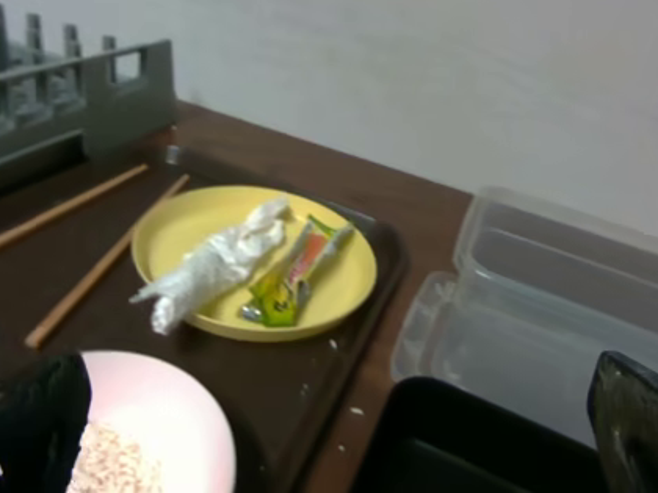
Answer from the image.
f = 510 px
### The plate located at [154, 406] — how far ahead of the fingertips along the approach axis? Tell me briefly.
Still 0.115 m.

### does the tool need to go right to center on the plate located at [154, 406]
no

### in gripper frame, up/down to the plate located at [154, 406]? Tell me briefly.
About 0.121 m down.

